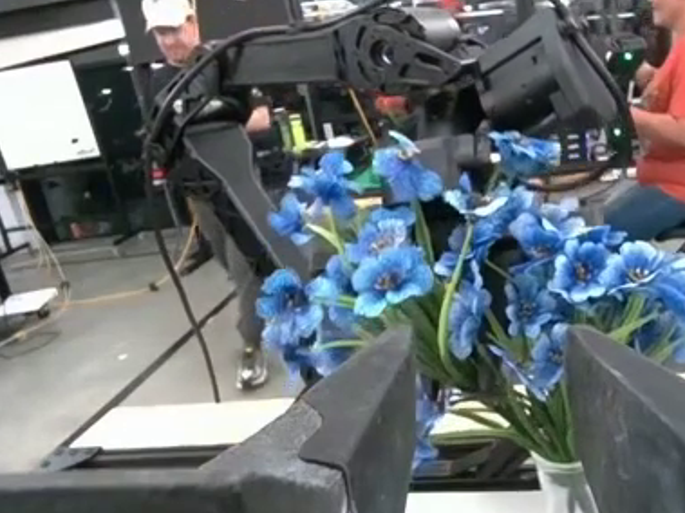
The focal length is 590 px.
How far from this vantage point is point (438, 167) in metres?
0.313

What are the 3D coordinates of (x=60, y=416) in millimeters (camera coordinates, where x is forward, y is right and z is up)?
(2810, -1224, -708)

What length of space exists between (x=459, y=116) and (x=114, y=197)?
5.369 meters

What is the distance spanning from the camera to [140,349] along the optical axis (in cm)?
335.7

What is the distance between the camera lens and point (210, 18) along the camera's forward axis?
4.827m

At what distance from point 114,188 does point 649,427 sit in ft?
18.500

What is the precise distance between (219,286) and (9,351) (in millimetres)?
1225

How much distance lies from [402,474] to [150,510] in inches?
2.28

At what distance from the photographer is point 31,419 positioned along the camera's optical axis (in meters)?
2.834

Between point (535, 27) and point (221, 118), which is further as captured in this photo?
point (221, 118)

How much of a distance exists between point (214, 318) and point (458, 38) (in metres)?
3.361

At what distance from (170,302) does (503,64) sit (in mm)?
3888

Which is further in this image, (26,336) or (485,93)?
(26,336)

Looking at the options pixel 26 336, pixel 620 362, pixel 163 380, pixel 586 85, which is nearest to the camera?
pixel 620 362

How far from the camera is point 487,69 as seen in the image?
36.4 centimetres

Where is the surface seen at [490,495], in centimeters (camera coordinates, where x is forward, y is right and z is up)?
(51.5, 13.5, -21.7)

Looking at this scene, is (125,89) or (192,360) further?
(125,89)

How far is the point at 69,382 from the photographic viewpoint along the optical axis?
3.157 m

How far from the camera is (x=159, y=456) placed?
69.5cm

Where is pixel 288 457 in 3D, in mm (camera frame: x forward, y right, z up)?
(62, -5, -21)

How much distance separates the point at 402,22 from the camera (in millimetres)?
384

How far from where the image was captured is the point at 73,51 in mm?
5037

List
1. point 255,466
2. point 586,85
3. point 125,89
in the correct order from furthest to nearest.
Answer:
1. point 125,89
2. point 586,85
3. point 255,466
